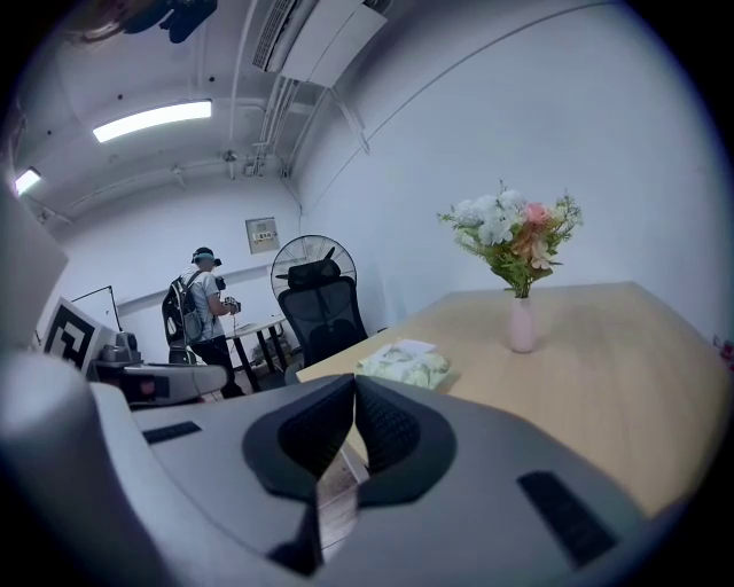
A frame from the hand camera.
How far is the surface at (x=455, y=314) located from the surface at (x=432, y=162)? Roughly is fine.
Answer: 95 centimetres
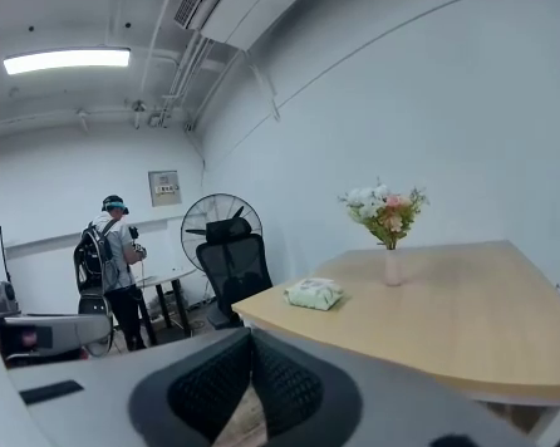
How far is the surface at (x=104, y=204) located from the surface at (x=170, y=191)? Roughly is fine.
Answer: 142 centimetres
